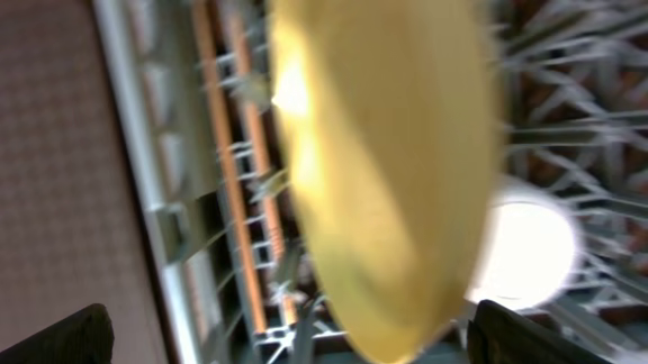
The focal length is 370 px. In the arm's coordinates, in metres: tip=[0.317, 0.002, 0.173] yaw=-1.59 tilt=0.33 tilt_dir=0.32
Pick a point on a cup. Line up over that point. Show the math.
Cup: at (531, 253)
Spot straight below the gripper: (312, 220)
Offset right in the image ≈ 0.100 m
Offset up in the image ≈ 0.005 m (measured in the arm's xy plane; from this camera angle, the point appears below the landing spot)
Image right, in the arm's axes = (cos(yaw), sin(yaw)) = (cos(-1.59), sin(-1.59)) = (-0.019, -1.000)
Image up, in the arm's axes = (-sin(yaw), cos(yaw)) = (1.000, -0.019)
Move = offset right × image right + offset up × image up = 0.100 × (-0.019, -1.000) + 0.005 × (1.000, -0.019) = (0.003, -0.100) m
Goal = tip + move = (0.317, 0.002) + (0.003, -0.100) = (0.320, -0.098) m
Length of the move = √(0.003² + (-0.100)²) = 0.100 m
Already lined up (within 0.02 m)? 0.100 ≥ 0.02, so no
